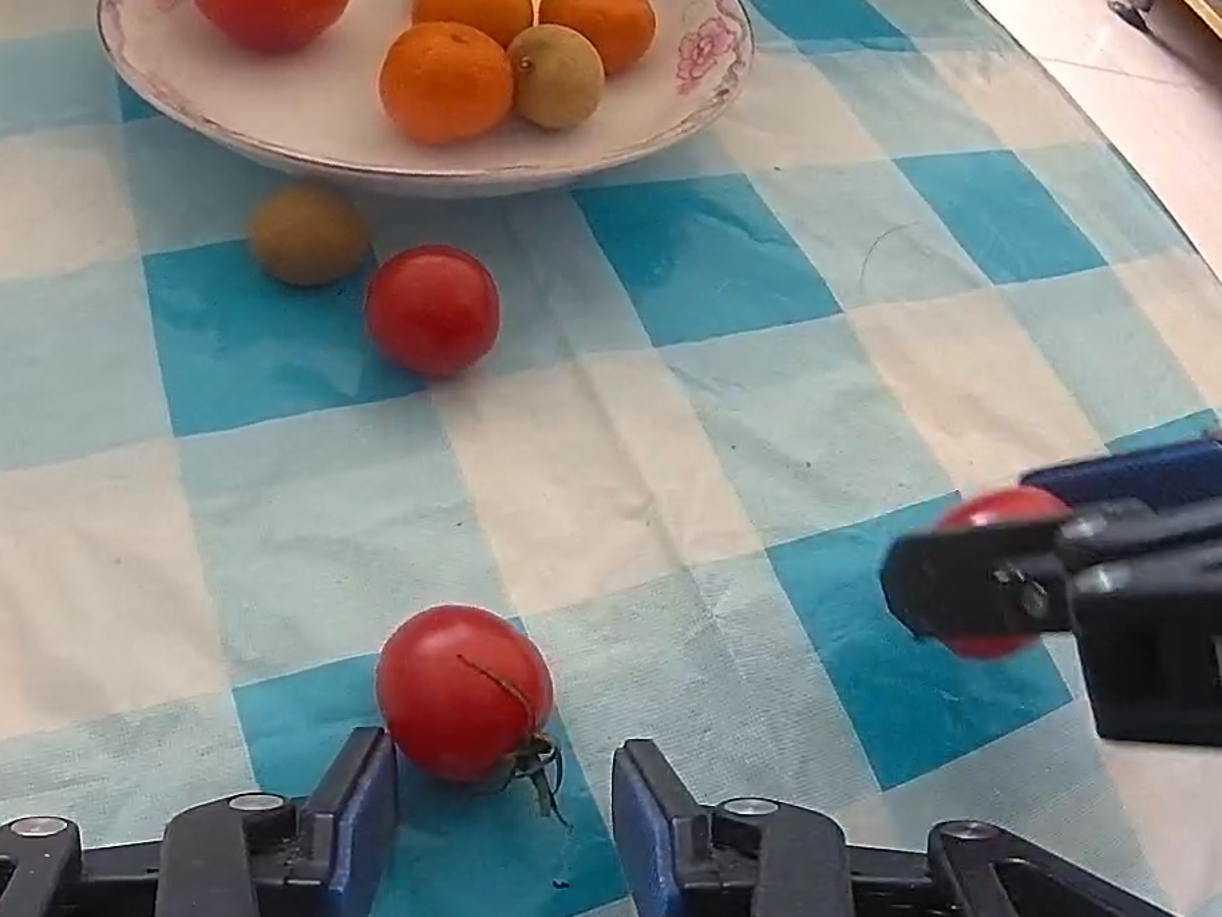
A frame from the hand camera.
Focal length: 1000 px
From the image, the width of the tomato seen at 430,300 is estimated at 2.8 cm.
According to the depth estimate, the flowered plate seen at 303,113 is 24.6 cm from the camera.
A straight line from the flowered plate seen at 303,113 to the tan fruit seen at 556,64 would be 6.8 cm long.
